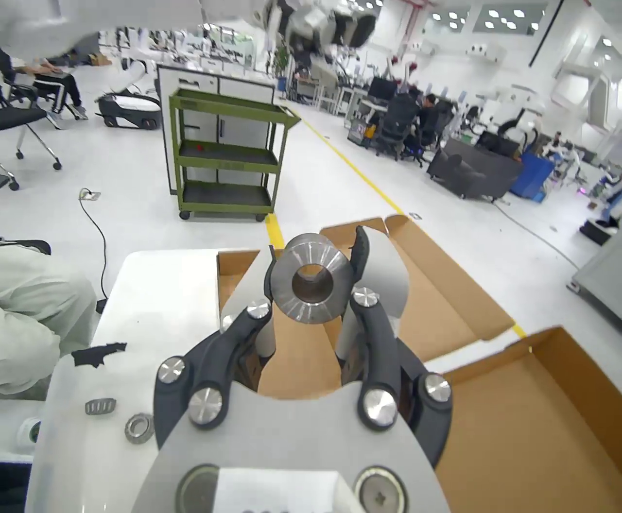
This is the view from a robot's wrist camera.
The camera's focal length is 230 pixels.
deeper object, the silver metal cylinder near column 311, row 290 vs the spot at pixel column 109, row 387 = the spot at pixel column 109, row 387
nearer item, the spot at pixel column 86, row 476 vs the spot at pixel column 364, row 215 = the spot at pixel column 86, row 476
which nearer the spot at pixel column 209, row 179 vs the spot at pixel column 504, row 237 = the spot at pixel column 209, row 179
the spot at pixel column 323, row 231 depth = 21.3 inches
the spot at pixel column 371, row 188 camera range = 102.8 inches
